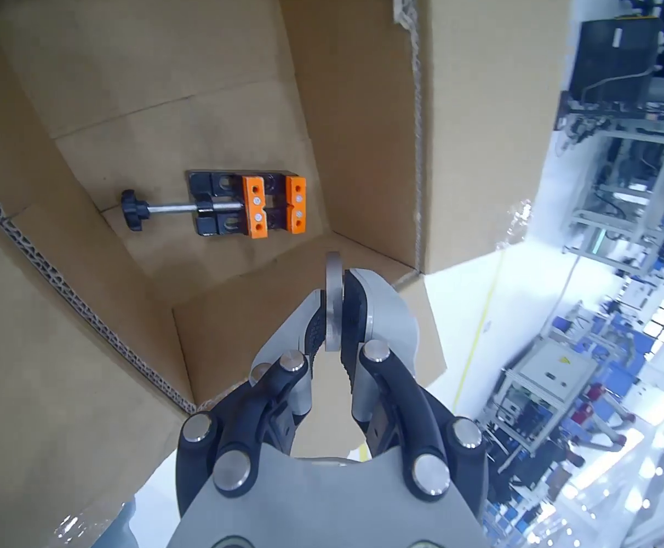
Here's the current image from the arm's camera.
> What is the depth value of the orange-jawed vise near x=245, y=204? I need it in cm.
Approximately 25.0 cm
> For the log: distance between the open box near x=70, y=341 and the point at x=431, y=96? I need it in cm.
Approximately 24.3 cm
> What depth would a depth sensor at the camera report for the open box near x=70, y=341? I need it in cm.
Approximately 11.8 cm
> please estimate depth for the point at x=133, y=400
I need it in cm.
Approximately 14.6 cm
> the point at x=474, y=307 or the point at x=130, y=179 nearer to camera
The point at x=130, y=179
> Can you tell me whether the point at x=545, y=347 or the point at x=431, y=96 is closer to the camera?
The point at x=431, y=96
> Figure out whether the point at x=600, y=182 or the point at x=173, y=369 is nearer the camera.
The point at x=173, y=369
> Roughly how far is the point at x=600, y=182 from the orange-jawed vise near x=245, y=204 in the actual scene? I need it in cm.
Approximately 381.4 cm
